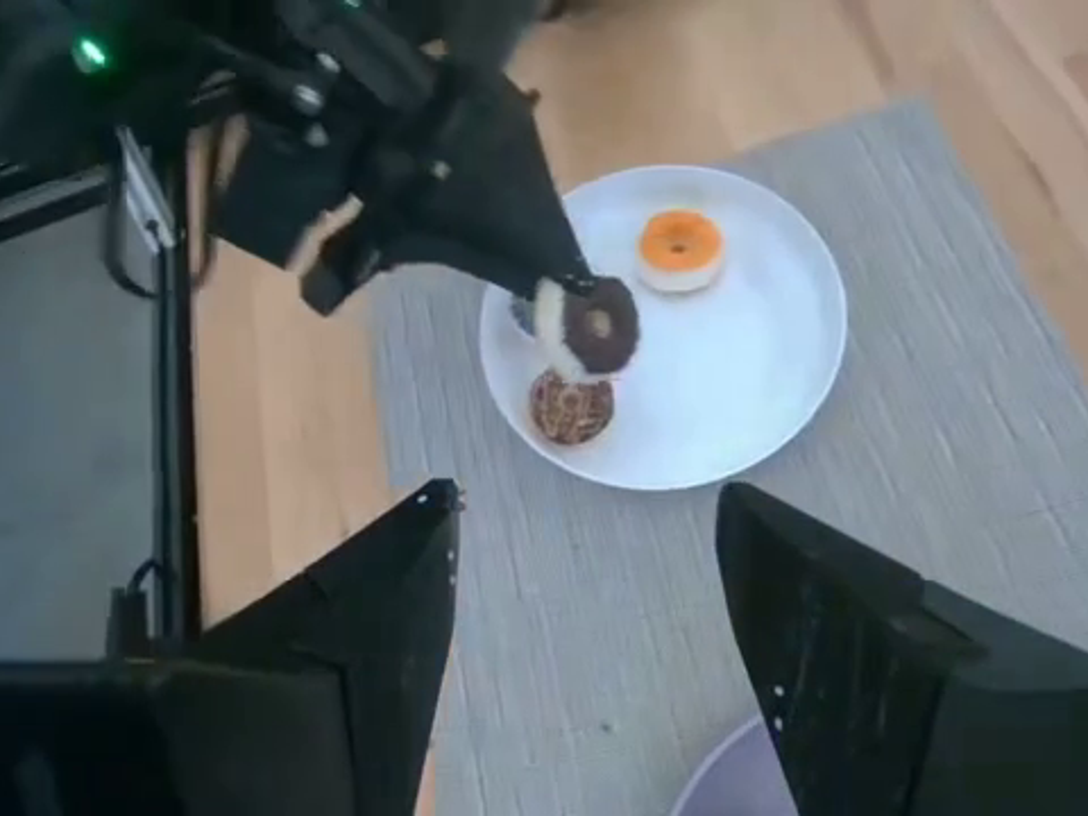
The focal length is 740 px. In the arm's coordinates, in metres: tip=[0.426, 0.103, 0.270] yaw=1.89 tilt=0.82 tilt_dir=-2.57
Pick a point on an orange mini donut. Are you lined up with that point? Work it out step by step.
Orange mini donut: at (681, 245)
Spot straight below the gripper: (697, 685)
Gap right in the image ~ 0.015 m, ignoring height (the point only appears left of the landing spot because of the viewpoint)
Gap up in the image ~ 0.230 m
Image right, in the arm's axes = (cos(yaw), sin(yaw)) = (cos(1.89), sin(1.89)) = (-0.314, 0.949)
Image up, in the arm's axes = (-sin(yaw), cos(yaw)) = (-0.949, -0.314)
Move = gap right * image right + gap up * image up = 0.015 * (-0.314, 0.949) + 0.230 * (-0.949, -0.314) = (-0.223, -0.058) m
Target = tip + move = (0.426, 0.103) + (-0.223, -0.058) = (0.203, 0.045) m
Length of the move = sqrt((-0.223)**2 + (-0.058)**2) = 0.230 m
Lined up (within 0.02 m)? 0.230 >= 0.02, so no
